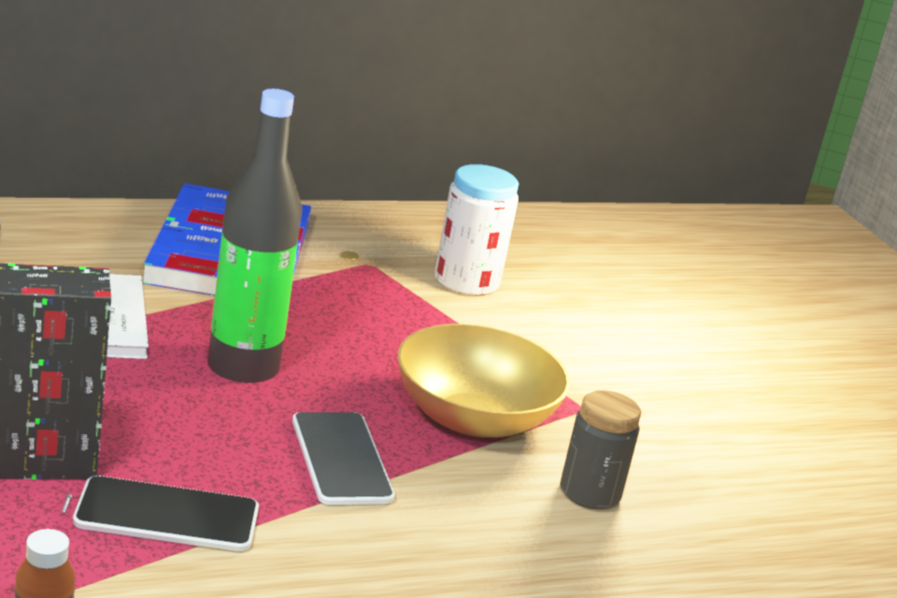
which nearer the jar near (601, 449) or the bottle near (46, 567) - the bottle
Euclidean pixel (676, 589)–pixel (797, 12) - 1.15 m
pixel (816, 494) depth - 1.60 m
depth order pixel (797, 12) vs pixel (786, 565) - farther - pixel (797, 12)
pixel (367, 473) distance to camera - 1.48 m
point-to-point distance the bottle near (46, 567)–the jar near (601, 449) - 0.55 m
